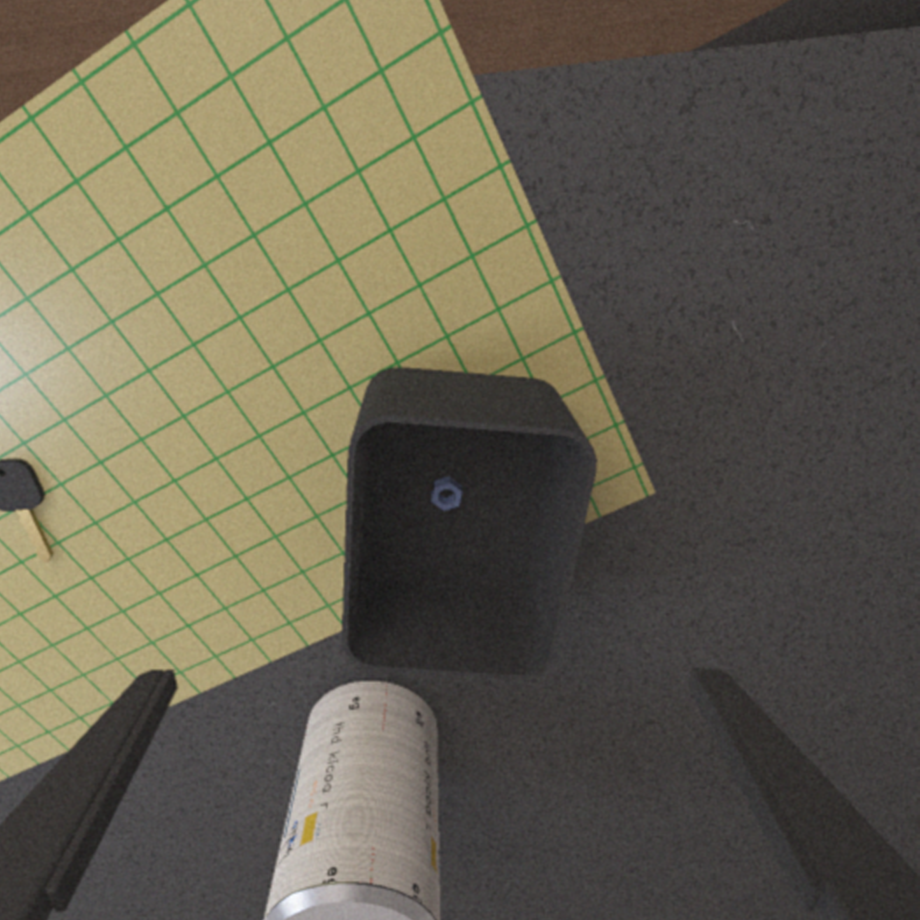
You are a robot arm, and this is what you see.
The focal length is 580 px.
**Question:** Along the gripper's pointing direction, how far is the fingertip plane from the bin at [477, 551]? Tell me briefly.
**Answer:** The bin at [477, 551]: 0.161 m.

**Question:** The gripper should point straight at the can at [361, 815]. How far must it move in each in-plane direction? Answer in a sentence.
**Answer:** You'd go 0.030 m left and 0.167 m down.

**Question:** So is the bin at [477, 551] left of the fingers, or right of them? Tell me briefly.
**Answer:** right

**Question:** What about the key at [16, 495], within 0.57 m of the jaw tips? Answer yes or no.
**Answer:** yes

**Question:** Which is closest to the gripper fingers — the surface at [673, 216] or the surface at [524, 491]? Tell me briefly.
**Answer:** The nearer one: the surface at [524, 491].

**Question:** Does the TCP fall short of the nut at [442, 500] after 0.3 m along its heading? Answer yes or no.
**Answer:** no

**Question:** to reach the surface at [365, 493] do the jaws go right? Answer yes or no.
**Answer:** no

